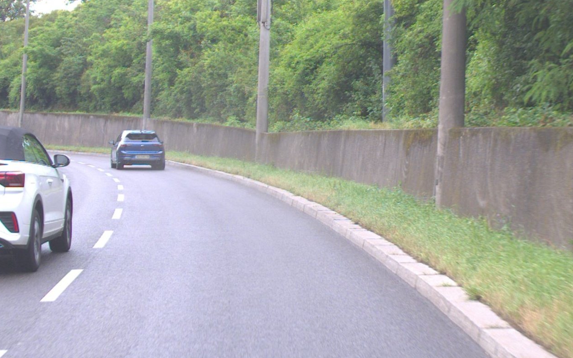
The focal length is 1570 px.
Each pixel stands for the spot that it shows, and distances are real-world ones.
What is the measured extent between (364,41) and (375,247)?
2347cm

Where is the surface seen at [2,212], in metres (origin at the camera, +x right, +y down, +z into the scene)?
(-2.70, 0.32, 14.94)

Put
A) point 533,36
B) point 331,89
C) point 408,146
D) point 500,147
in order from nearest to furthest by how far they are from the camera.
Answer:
point 500,147 → point 533,36 → point 408,146 → point 331,89

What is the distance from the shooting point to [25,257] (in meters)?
15.1

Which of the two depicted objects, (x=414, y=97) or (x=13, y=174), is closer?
(x=13, y=174)

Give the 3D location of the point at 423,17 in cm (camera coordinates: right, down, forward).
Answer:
(366, -429, 4166)

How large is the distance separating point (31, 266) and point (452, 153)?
9.28 m

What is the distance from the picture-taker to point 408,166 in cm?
2769

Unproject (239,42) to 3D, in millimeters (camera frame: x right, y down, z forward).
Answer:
(-2205, -6333, 73352)

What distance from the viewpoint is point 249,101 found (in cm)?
6640

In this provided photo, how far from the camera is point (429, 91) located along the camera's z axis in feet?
111

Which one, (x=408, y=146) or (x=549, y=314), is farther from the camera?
(x=408, y=146)

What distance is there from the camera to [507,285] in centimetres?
1265

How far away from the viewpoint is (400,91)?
3667cm

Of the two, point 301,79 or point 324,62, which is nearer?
point 324,62

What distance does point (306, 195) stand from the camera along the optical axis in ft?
102

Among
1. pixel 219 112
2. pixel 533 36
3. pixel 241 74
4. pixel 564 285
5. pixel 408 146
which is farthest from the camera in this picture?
pixel 219 112

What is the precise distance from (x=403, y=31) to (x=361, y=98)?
255 inches

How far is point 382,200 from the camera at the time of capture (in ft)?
81.6

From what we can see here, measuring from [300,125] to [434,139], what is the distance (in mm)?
23809

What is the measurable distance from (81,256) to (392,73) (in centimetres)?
2253

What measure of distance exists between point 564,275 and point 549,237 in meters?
3.48

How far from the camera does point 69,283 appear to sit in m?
15.4
